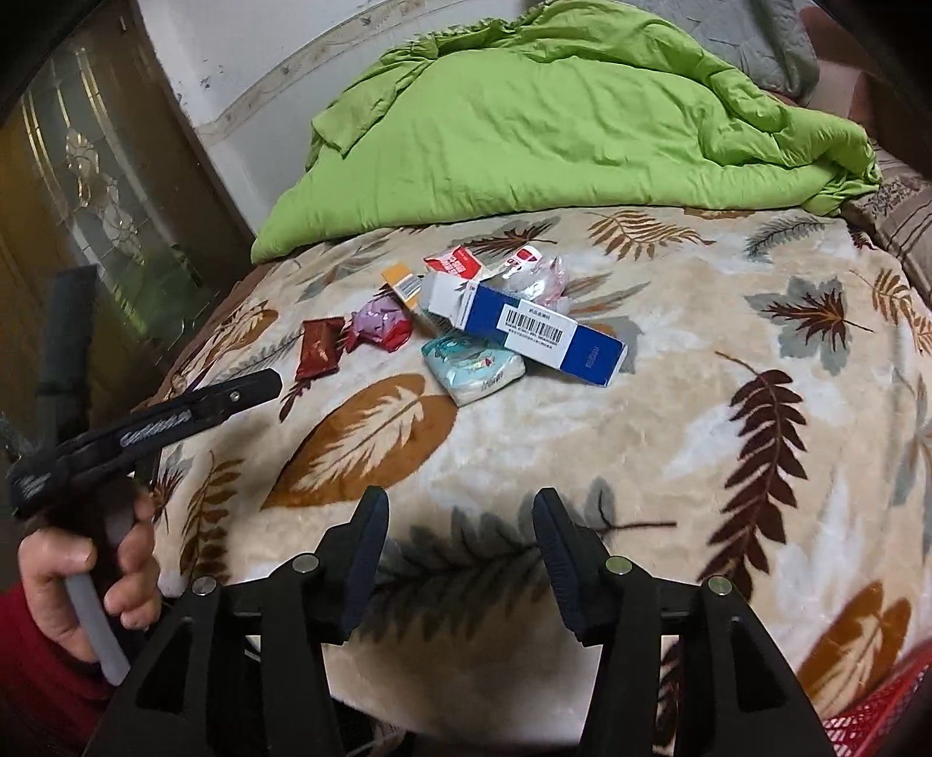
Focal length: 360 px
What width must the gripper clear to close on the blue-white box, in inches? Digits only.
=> 1.3
